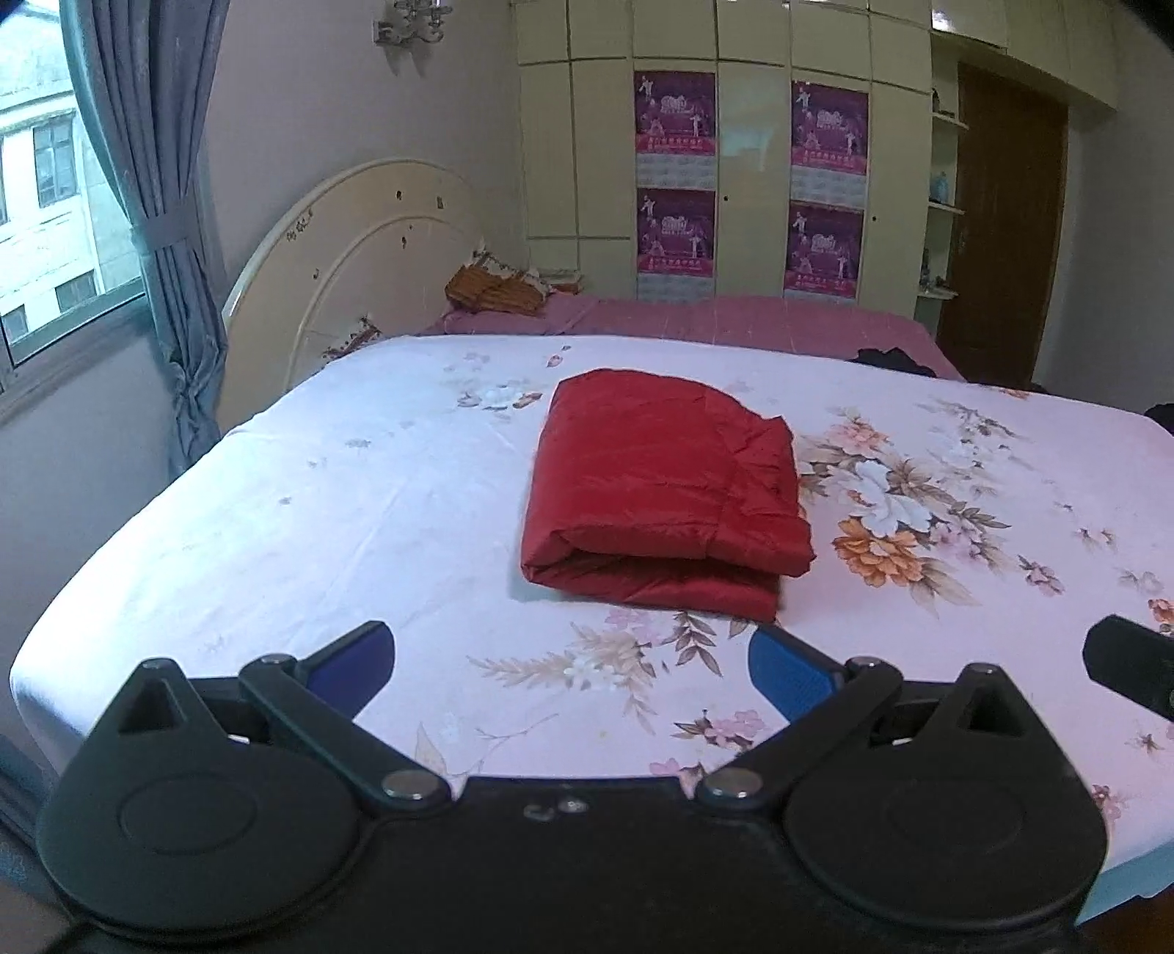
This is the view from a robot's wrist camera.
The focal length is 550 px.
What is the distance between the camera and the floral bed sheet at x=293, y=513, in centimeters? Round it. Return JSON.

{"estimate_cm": 53}

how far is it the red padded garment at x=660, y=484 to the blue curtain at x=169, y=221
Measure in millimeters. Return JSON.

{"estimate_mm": 1000}

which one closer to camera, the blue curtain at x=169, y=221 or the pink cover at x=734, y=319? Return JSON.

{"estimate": "blue curtain"}

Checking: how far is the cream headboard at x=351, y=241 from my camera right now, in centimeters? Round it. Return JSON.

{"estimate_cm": 129}

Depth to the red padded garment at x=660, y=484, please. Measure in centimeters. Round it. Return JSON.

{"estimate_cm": 44}

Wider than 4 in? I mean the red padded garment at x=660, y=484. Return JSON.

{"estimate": true}

